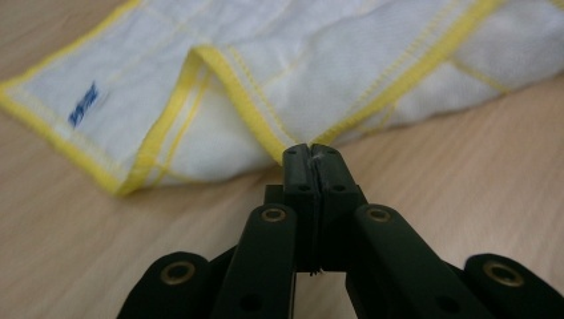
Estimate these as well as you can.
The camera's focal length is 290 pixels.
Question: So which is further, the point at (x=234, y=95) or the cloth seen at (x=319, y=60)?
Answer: the cloth seen at (x=319, y=60)

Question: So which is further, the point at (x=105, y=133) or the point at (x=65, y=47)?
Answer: the point at (x=65, y=47)

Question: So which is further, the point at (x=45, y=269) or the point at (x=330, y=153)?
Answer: the point at (x=45, y=269)

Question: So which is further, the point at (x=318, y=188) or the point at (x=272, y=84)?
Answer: the point at (x=272, y=84)

